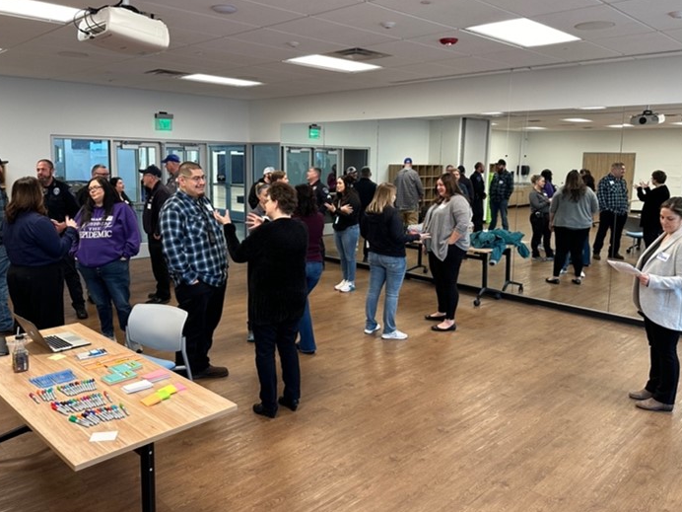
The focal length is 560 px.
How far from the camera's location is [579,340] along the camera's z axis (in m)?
5.82

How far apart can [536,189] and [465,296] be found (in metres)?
1.81

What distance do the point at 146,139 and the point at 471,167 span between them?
19.1 feet

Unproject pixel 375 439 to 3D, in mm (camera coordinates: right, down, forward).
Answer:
(226, 1218, 3699)

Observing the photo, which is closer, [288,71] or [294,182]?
[288,71]

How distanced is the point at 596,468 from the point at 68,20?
552 centimetres

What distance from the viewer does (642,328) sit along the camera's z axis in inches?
247

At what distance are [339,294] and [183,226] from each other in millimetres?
3876

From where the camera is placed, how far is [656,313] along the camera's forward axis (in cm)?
388

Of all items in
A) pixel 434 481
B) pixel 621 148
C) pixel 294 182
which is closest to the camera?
pixel 434 481

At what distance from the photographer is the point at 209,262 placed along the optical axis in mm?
4111

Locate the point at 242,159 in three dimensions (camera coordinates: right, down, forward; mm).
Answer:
(-2058, -2027, 11621)

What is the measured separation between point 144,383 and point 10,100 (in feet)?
25.7

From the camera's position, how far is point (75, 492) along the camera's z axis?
305cm

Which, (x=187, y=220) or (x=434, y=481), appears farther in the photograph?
(x=187, y=220)

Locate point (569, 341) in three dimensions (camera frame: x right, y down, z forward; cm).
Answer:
(237, 89, 579)

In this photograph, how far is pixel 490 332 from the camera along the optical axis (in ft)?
19.8

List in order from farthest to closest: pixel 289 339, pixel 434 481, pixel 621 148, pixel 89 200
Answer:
1. pixel 621 148
2. pixel 89 200
3. pixel 289 339
4. pixel 434 481

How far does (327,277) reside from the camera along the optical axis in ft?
28.6

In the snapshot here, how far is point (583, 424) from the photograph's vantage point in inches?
156

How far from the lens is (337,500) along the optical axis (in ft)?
9.92

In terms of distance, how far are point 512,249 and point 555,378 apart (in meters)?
3.26

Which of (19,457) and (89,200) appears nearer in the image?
(19,457)
